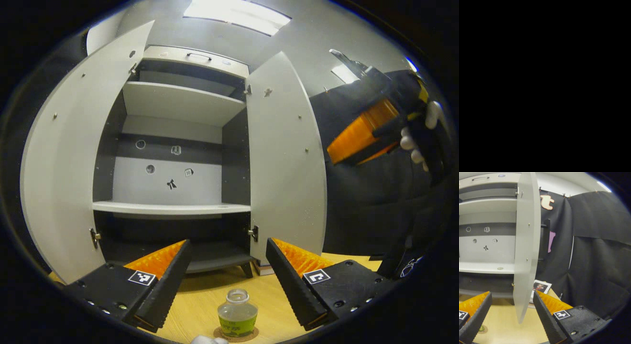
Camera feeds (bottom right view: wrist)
Query: the point at column 556, row 274 further than 200 centimeters from cam
(yes/no)
Result: No
Query: the printed sheet at column 540, row 287 further than 100 centimeters from cam
(yes/no)
Result: No
Query: the cabinet at column 483, row 246 further than 21 centimeters from cam
(yes/no)
Result: Yes
